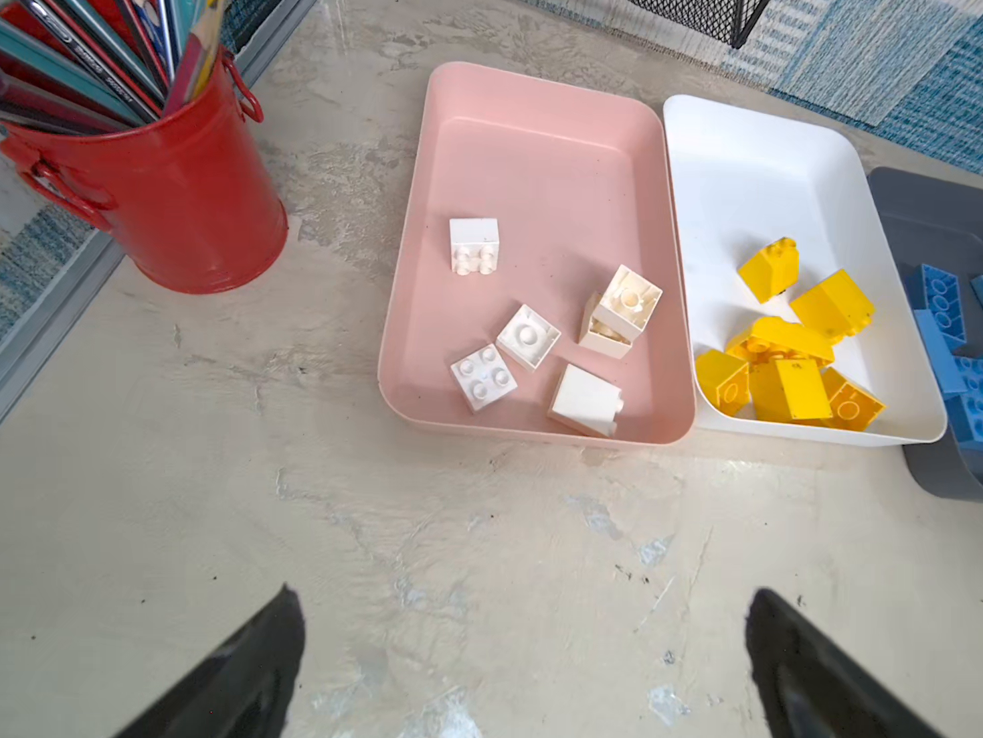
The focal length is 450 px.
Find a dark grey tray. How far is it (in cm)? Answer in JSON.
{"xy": [958, 227], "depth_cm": 44.5}
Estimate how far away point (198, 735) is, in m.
0.06
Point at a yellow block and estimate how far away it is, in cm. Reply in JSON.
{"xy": [771, 272], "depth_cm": 33.8}
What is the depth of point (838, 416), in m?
0.32
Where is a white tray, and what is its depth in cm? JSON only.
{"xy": [766, 177], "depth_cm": 42.2}
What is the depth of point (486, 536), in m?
0.26
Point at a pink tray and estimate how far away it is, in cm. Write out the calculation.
Pixel: (539, 155)
Endpoints: (527, 438), (590, 91)
Span in the image = sqrt((590 - 527)^2 + (438 - 91)^2) = 353 px
True span: about 26.7 cm
Depth = focal length * true span / span in the image = 450 * 26.7 / 353 = 34.0 cm
